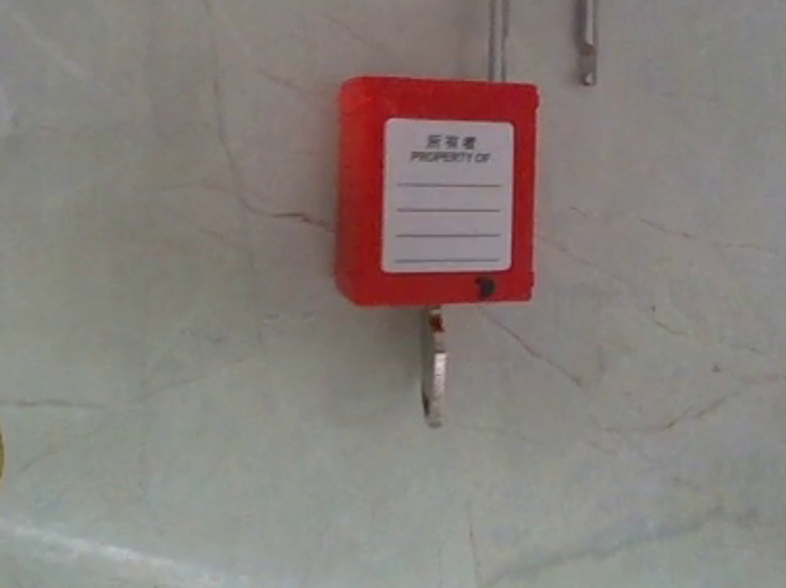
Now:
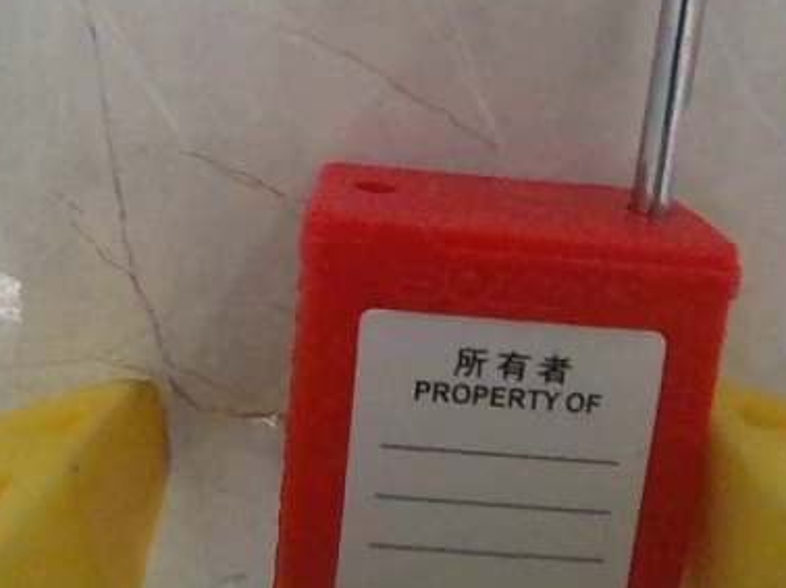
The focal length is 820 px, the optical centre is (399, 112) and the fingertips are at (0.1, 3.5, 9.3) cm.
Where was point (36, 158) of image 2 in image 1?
[174, 69]
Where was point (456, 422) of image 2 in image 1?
[430, 171]
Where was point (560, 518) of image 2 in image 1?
[479, 215]
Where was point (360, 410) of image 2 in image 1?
[388, 168]
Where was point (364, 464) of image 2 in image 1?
[391, 194]
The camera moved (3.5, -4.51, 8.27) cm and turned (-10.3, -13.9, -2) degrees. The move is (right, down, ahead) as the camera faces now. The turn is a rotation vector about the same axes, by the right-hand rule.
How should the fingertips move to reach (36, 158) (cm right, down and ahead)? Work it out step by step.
Same point in image 1: (174, 69)
Lens distortion: small
Corrected for the turn = (174, 69) rotated by (10.3, 13.9, 2) degrees = (380, -83)
Parallax in x = 380 - 36 = 344 px
Pixels from centre = 380 - 399 = -19 px
Depth = (focal length * move right - pixels from centre * move ahead) / parallax = (820 * 3.5 - (-19) * 8.27) / 344 = (2870 - (-157.13)) / 344 = 3027.13 / 344 = 8.8 cm
Right of the camera = (x - centre x) * depth / focal length = (36 - 399) * 8.8 / 820 = -3.9 cm
Down from the camera = (y - centre y) * depth / focal length = (158 - 112) * 8.8 / 820 = 0.5 cm
From the fingertips = (right, down, depth) - fingertips = (-3.9, 0.5, 8.8) - (0.1, 3.5, 9.3) = (-4.0, -3.0, -0.5) cm
If I closed now, would that point be between the fingertips? no
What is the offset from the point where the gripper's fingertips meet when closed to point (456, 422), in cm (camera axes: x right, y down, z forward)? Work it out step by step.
Same point in image 1: (430, 171)
Lens distortion: small
Corrected for the turn = (430, 171) rotated by (10.3, 13.9, 2) degrees = (637, 27)
Parallax in y = 27 - 422 = -395 px
Pixels from centre = 27 - 112 = -85 px
Depth = (focal length * move down - pixels from centre * move ahead) / parallax = (820 * (-4.51) - (-85) * 8.27) / (-395) = (-3698.2 - (-702.95)) / (-395) = -2995.25 / (-395) = 7.6 cm
Right of the camera = (x - centre x) * depth / focal length = (456 - 399) * 7.6 / 820 = 0.5 cm
Down from the camera = (y - centre y) * depth / focal length = (422 - 112) * 7.6 / 820 = 2.9 cm
From the fingertips = (right, down, depth) - fingertips = (0.5, 2.9, 7.6) - (0.1, 3.5, 9.3) = (0.4, -0.6, -1.7) cm
If I closed now, would that point be between the fingertips? maybe
